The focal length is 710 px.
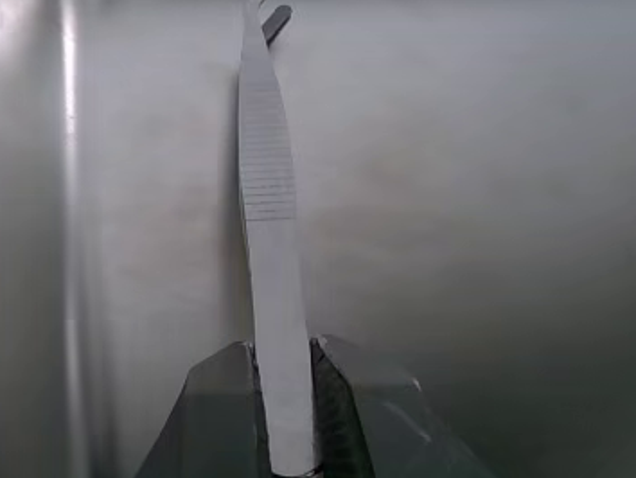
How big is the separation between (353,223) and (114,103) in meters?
0.050

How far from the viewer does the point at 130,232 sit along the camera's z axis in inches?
4.67

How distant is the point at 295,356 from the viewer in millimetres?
95

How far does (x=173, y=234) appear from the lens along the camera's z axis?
12.0 centimetres

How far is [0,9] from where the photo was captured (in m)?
0.123

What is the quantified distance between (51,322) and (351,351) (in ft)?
0.156

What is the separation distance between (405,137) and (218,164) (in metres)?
0.039

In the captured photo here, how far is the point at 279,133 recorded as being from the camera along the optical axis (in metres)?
0.126

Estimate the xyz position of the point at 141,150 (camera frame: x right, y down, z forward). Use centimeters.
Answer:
(-3.2, -1.6, 12.8)

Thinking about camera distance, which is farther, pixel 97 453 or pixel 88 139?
pixel 88 139

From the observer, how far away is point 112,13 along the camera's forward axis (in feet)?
0.463

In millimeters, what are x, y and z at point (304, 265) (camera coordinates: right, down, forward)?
(-2, 5, 124)

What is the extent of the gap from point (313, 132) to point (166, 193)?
1.29 inches

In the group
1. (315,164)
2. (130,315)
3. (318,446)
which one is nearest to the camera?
(318,446)

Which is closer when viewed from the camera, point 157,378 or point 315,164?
point 157,378

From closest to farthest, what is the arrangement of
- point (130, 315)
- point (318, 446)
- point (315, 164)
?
1. point (318, 446)
2. point (130, 315)
3. point (315, 164)

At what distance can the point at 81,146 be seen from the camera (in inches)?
4.92

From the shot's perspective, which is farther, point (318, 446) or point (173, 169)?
point (173, 169)

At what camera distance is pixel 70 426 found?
0.098 metres

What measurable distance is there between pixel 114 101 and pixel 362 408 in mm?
84

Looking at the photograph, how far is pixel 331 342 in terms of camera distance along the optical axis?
0.091m

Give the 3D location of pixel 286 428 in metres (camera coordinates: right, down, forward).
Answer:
(-0.004, 0.024, 0.089)

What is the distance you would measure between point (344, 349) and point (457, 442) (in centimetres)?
2.1
